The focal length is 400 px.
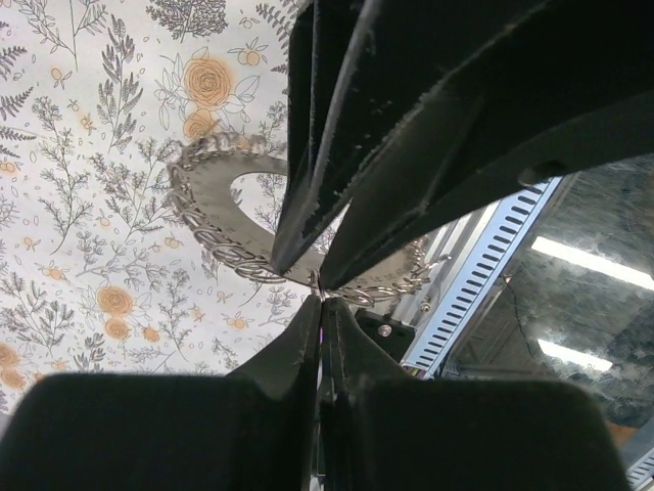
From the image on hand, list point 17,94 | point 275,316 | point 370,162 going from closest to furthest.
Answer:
point 370,162, point 17,94, point 275,316

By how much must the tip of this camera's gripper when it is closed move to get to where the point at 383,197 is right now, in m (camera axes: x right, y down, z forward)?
(0.019, -0.033, -0.037)

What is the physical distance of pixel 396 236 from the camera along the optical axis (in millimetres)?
108

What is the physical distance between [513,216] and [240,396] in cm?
39.2

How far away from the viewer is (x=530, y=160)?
0.252 ft

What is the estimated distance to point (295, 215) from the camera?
0.374 ft

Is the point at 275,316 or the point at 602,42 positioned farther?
the point at 275,316

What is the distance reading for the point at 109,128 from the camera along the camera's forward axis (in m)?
0.348

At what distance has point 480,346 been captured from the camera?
451 mm

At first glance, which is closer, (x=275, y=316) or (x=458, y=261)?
(x=458, y=261)

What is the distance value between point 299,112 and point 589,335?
0.455 meters

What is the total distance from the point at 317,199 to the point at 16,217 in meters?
0.423

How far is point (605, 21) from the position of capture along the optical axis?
0.060 m

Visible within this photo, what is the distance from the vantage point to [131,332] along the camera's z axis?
0.456 m

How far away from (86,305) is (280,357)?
1.448ft

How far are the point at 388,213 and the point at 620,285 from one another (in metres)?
0.418

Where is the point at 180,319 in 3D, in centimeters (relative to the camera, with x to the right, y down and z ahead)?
(-16.7, 7.7, 44.5)

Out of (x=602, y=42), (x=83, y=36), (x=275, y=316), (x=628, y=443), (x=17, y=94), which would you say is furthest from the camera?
(x=628, y=443)

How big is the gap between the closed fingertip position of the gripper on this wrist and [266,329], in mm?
315

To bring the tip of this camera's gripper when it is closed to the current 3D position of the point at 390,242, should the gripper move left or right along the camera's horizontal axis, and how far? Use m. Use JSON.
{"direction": "right", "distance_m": 0.021}

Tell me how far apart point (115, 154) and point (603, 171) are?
1.448ft

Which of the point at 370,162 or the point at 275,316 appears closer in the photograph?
the point at 370,162

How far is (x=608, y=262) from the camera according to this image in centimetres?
39.6

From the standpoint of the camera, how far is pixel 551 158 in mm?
76

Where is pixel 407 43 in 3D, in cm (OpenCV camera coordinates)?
(1.2, -3.3, 6.2)

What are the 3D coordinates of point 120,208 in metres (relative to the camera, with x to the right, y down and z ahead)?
(-0.203, -0.042, 0.383)

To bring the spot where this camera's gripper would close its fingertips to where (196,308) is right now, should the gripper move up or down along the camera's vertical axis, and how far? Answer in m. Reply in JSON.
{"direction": "down", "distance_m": 0.044}
